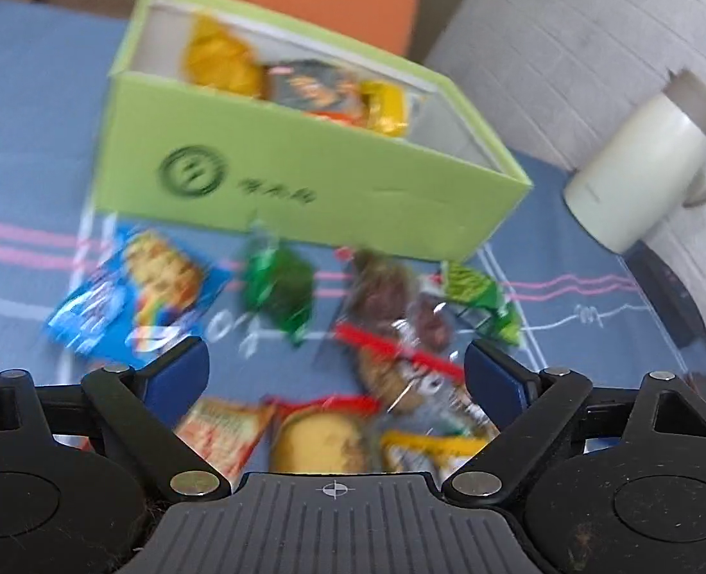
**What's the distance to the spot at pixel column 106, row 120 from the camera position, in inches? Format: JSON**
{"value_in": 7.9}

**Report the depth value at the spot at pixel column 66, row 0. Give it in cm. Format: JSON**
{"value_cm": 59.0}

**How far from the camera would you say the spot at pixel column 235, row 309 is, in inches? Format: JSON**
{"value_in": 10.0}

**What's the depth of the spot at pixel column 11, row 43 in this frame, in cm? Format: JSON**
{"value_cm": 28.3}

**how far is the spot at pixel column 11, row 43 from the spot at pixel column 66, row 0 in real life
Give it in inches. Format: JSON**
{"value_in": 18.1}

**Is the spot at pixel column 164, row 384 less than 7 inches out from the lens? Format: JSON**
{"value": true}

